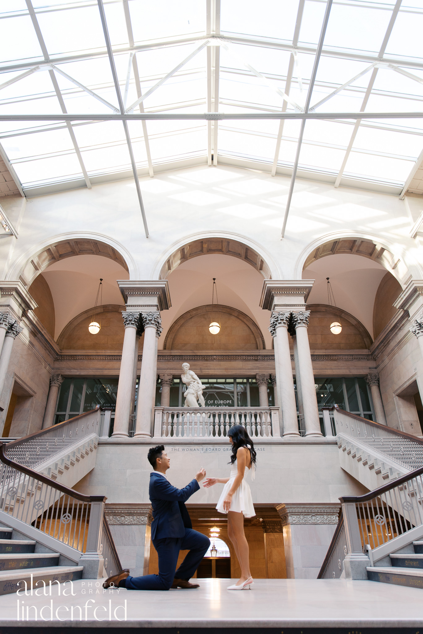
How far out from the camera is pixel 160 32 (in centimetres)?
1196

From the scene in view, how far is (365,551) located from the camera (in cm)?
661

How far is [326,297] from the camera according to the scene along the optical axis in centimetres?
2072

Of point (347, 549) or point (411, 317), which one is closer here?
point (347, 549)

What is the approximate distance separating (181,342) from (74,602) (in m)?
17.2

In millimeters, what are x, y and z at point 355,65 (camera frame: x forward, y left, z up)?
(12180, -4008, 7026)

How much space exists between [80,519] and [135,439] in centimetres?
568

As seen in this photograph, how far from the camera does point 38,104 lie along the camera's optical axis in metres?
13.1

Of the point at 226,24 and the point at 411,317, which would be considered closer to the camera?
the point at 226,24

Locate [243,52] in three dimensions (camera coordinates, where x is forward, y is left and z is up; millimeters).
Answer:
(12773, -924, 7740)

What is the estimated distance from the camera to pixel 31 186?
15.9 metres

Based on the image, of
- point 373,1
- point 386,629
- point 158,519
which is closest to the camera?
point 386,629

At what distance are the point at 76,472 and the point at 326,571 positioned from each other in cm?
598

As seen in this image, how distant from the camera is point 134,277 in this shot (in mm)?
14609

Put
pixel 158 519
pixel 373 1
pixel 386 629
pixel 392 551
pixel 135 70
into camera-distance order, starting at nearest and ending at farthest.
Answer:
1. pixel 386 629
2. pixel 158 519
3. pixel 392 551
4. pixel 373 1
5. pixel 135 70

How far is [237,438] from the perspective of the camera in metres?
4.91

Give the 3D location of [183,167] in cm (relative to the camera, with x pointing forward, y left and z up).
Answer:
(1720, 111, 589)

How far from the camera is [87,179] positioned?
16016mm

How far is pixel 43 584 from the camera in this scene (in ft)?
16.3

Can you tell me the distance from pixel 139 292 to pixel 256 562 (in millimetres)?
10645

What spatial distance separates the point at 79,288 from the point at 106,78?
9454 millimetres

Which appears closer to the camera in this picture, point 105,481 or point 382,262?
point 105,481

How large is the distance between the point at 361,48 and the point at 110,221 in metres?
9.45
